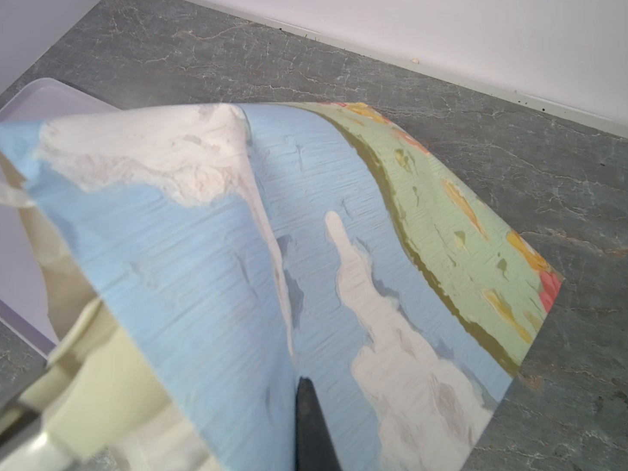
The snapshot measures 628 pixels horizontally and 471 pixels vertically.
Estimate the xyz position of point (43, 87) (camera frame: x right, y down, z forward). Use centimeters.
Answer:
(-42.3, -21.6, 41.8)

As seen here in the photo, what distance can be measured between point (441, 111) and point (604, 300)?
0.837 feet

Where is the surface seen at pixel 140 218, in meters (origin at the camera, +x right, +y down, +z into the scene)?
(-0.039, -0.004, 0.062)

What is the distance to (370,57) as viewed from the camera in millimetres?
427

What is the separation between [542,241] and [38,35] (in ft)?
2.727

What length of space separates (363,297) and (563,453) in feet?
0.903

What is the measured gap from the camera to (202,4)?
488 mm

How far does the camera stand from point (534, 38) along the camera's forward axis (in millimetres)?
359

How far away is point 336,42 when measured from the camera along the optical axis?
44.0 cm

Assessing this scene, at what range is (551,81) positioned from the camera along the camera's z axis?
38.8 centimetres

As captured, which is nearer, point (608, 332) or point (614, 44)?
point (608, 332)

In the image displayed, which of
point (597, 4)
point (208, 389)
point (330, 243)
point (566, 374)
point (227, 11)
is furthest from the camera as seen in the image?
point (227, 11)

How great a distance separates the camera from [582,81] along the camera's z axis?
374 millimetres

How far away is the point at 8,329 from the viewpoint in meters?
0.297

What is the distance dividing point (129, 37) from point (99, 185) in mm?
565

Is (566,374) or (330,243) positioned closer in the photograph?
(330,243)

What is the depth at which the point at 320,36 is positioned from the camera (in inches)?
17.56

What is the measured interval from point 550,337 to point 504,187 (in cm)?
15.3

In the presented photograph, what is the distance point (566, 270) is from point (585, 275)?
1.8 centimetres

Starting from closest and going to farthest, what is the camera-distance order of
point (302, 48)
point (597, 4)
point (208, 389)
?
point (208, 389) → point (597, 4) → point (302, 48)

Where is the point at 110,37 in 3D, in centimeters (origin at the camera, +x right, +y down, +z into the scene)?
(-34.7, -31.6, 46.3)

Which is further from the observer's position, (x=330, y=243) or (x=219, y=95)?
(x=219, y=95)

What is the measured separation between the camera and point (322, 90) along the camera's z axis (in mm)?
408
